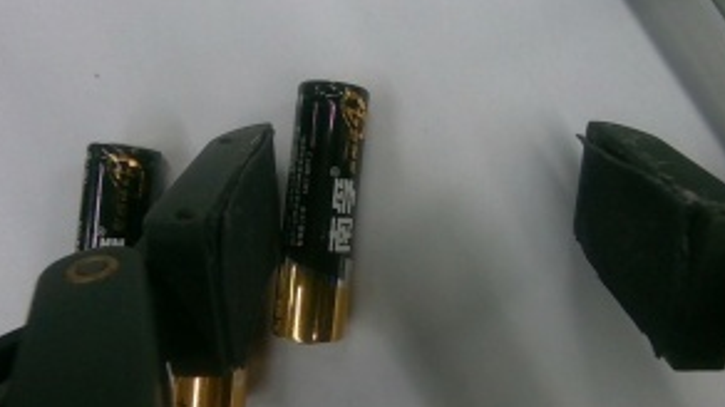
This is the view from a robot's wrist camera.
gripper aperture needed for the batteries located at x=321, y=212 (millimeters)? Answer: 13 millimeters
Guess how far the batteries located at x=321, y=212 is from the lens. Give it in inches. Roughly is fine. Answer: 4 inches
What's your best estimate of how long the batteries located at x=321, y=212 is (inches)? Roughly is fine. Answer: 2 inches
